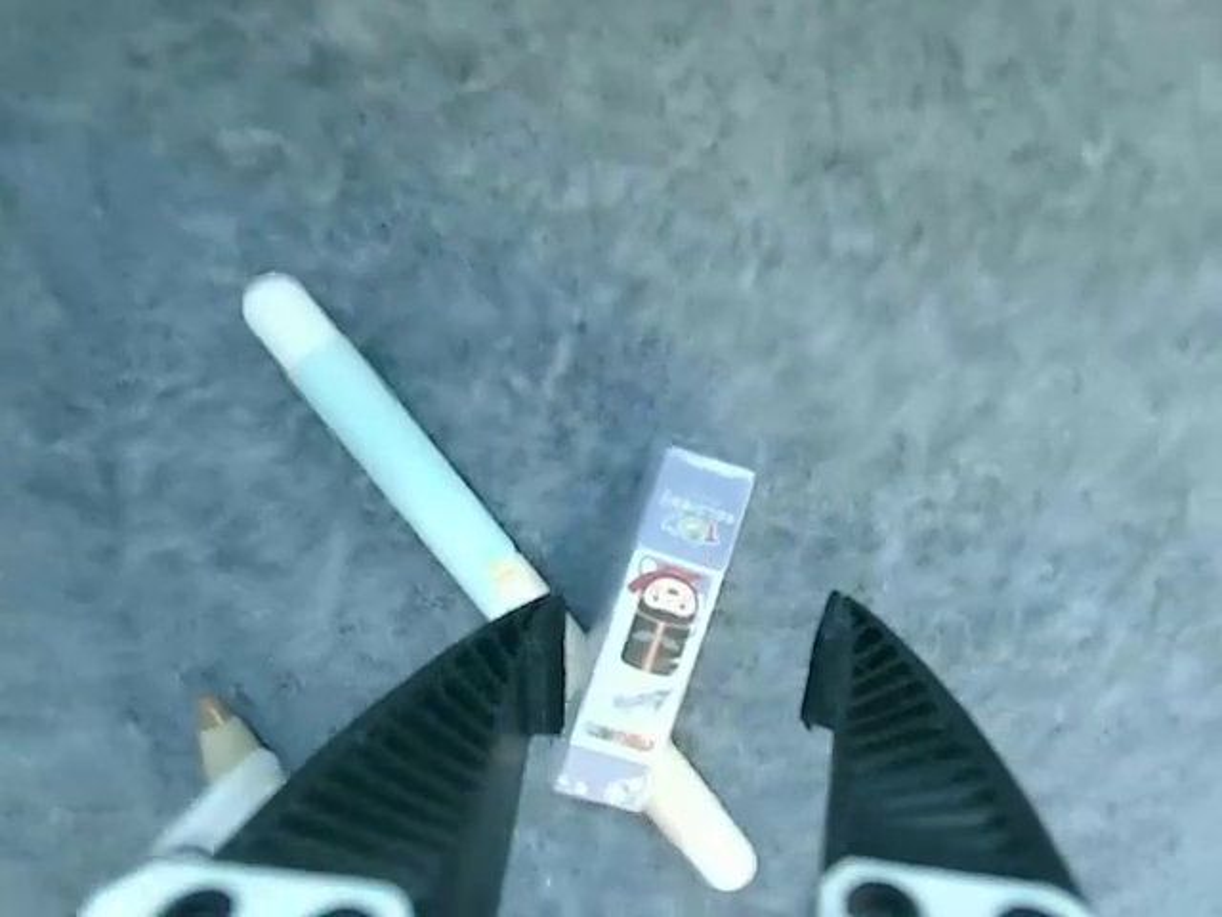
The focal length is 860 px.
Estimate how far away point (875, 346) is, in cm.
14.9
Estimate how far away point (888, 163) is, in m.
0.143
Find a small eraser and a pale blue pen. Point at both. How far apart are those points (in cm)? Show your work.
Small eraser: pixel (655, 625), depth ≈ 14.2 cm
Pale blue pen: pixel (319, 362), depth ≈ 14.9 cm
Difference in the image plane ≈ 7.3 cm
Depth difference = 14.9 - 14.2 = 0.7 cm
Straight-line distance = √(difference in the image plane² + depth difference²) = √(7.3² + 0.7²) = 7.3 cm
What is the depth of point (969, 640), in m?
0.159
